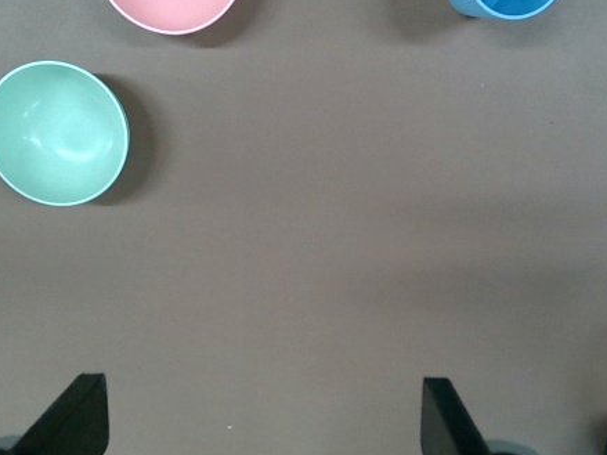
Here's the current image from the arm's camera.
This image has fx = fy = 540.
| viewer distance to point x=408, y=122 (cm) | 54.4 |
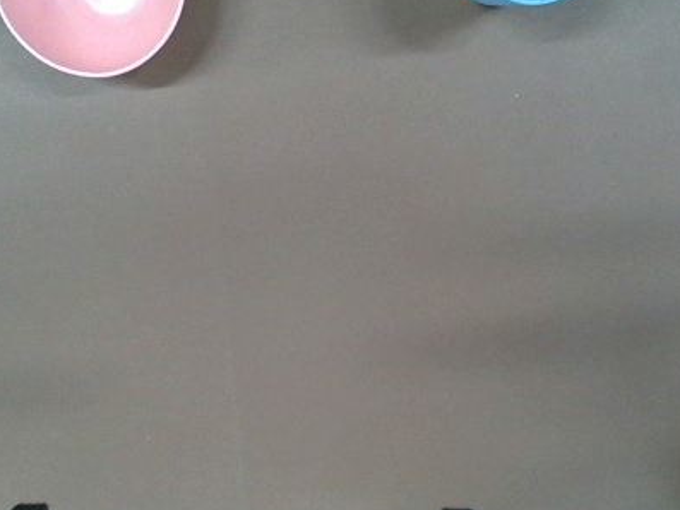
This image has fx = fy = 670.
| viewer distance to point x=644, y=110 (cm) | 53.1 |
